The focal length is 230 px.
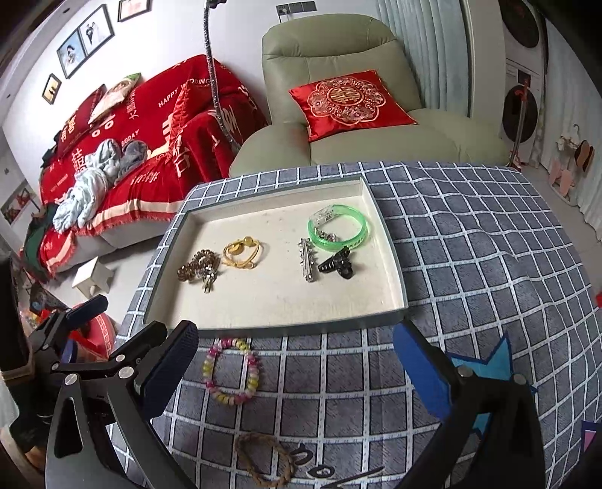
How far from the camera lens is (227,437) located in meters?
0.163

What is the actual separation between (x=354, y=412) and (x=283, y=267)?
0.177 meters

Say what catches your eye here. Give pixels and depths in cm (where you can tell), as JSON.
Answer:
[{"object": "green bangle", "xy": [337, 227]}, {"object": "silver clip", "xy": [307, 261], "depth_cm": 26.5}, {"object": "cream-lined tray", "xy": [240, 320], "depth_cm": 24.1}, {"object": "brown coiled bracelet", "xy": [199, 267]}, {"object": "yellow cord bracelet", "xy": [241, 253]}, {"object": "brown braided bracelet", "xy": [263, 459]}]

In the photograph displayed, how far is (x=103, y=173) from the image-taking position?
0.952 meters

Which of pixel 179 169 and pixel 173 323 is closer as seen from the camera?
pixel 173 323

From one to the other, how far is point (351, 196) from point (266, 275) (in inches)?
6.87

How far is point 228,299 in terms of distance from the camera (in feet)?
0.860

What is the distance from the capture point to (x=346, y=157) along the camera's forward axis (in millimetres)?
605

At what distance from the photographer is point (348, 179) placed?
12.36 inches

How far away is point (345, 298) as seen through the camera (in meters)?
0.233

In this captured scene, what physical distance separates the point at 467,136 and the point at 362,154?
1.343 feet

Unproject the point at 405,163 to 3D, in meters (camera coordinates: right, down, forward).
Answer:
(0.202, -0.170, 0.363)

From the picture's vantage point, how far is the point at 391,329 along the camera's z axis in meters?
0.202

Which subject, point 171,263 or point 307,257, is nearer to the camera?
point 307,257

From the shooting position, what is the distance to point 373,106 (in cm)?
68.9

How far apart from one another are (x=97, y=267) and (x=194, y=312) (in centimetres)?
143.4

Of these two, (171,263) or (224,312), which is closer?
(224,312)

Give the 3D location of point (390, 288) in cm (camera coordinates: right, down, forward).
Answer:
(10.0, 3.3, 22.6)
